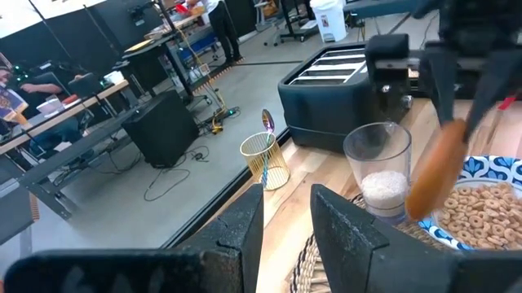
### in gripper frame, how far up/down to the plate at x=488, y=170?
Move the gripper 10.8 cm down.

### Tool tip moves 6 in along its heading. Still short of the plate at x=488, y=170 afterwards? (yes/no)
Yes.

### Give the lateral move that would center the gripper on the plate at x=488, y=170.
That's 32.4 cm to the right.

